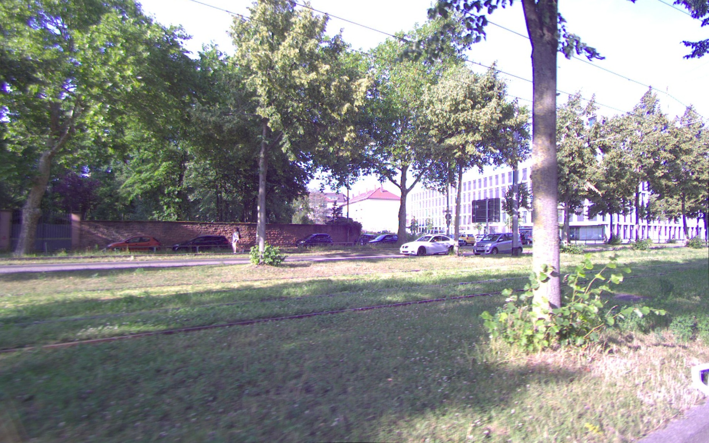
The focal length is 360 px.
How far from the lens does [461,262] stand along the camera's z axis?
15733 mm

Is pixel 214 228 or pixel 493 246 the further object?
pixel 214 228

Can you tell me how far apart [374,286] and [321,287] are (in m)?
1.26

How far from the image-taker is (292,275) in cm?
1037

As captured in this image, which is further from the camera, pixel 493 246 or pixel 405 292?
pixel 493 246

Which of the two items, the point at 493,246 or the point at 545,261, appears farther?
the point at 493,246

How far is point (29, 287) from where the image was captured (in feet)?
28.0

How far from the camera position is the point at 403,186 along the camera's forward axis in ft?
110

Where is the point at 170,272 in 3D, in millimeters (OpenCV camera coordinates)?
(-5809, 1444, 11288)

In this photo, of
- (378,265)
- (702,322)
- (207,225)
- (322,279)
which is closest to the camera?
(702,322)

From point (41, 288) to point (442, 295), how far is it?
8.91 meters

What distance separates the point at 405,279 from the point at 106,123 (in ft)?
44.2

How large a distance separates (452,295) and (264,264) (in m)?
7.60

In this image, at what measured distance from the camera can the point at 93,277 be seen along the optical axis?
10.3 m

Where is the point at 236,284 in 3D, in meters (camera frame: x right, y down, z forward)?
(-2.93, 1.42, 8.86)

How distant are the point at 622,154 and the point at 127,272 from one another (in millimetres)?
31983

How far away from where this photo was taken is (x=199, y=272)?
1118 centimetres

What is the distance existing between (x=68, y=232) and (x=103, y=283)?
2643 centimetres

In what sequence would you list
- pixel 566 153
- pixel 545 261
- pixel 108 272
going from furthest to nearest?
pixel 566 153, pixel 108 272, pixel 545 261

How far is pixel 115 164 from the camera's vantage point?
47.7 metres

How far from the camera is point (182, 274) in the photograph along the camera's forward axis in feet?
36.0

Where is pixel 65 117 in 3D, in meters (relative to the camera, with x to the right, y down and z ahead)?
(-18.46, -6.49, 22.97)

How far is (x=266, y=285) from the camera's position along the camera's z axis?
857 cm
